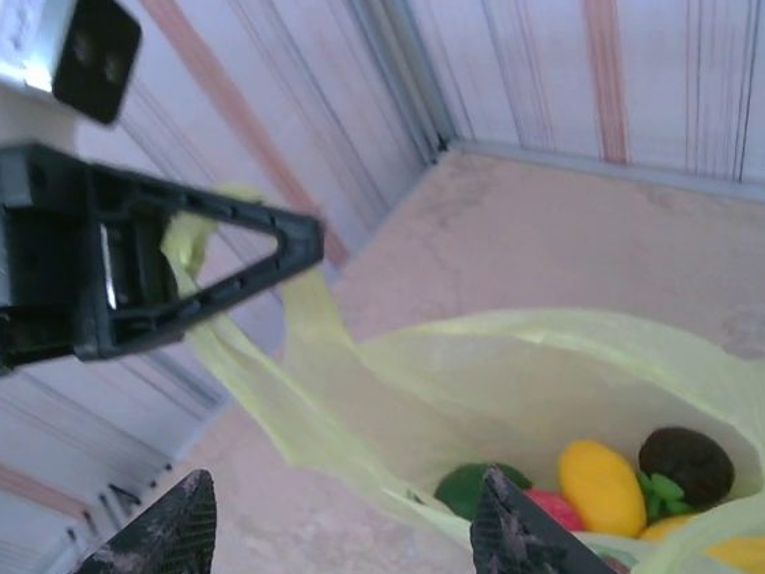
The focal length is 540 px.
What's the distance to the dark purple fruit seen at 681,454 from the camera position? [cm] about 39.6 centimeters
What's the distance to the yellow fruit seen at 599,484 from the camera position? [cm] about 40.6 centimeters
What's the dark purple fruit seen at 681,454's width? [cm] about 4.1 centimeters
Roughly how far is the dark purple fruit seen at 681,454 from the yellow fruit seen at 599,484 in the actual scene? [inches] about 2.5 inches
